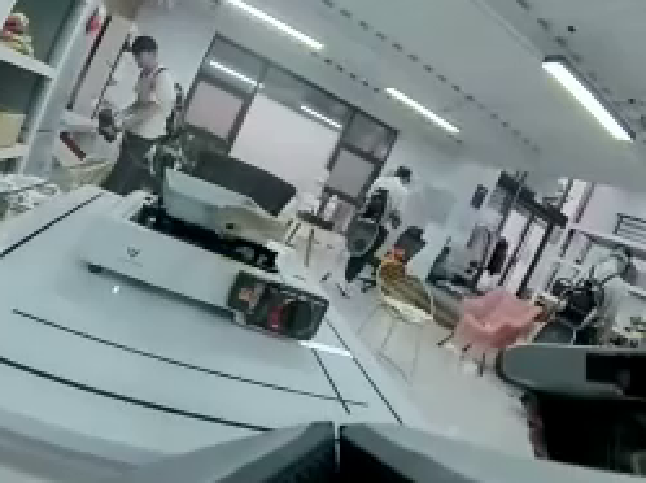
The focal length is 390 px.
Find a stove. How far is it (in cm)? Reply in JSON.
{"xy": [136, 242], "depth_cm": 45.6}
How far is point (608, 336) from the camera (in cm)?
277.1
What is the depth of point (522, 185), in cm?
473.1
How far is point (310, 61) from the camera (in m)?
4.798
